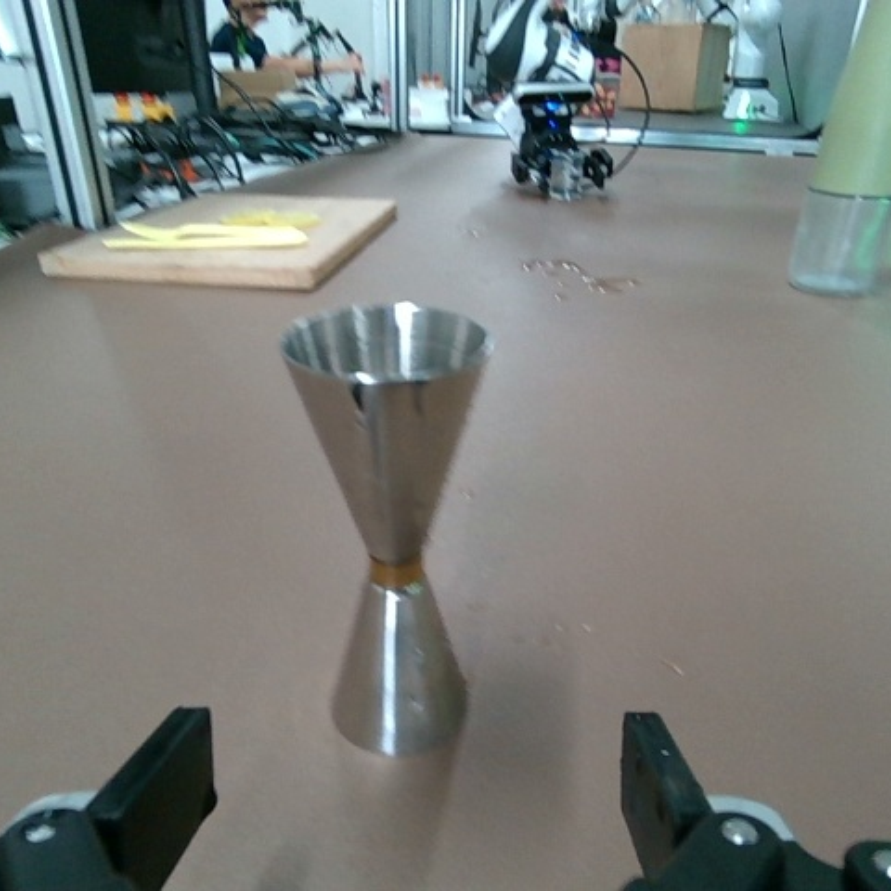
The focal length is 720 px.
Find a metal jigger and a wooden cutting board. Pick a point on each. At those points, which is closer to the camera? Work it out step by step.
Metal jigger: pixel (370, 416), depth ~ 14.7 cm
Wooden cutting board: pixel (353, 221), depth ~ 75.3 cm
Depths: 14.7 < 75.3
Closer to the camera: metal jigger
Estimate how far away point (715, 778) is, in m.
0.195
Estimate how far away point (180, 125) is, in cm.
117.7
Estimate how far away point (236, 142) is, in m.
1.331
